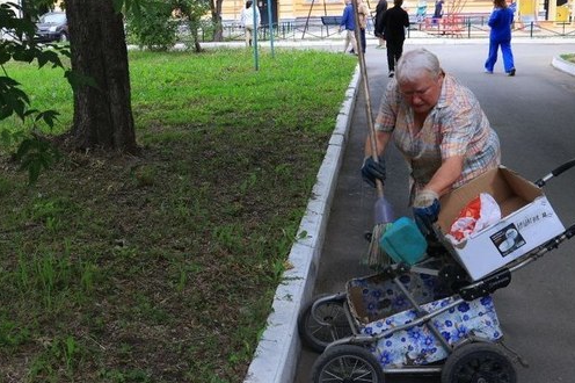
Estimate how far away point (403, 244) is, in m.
3.230
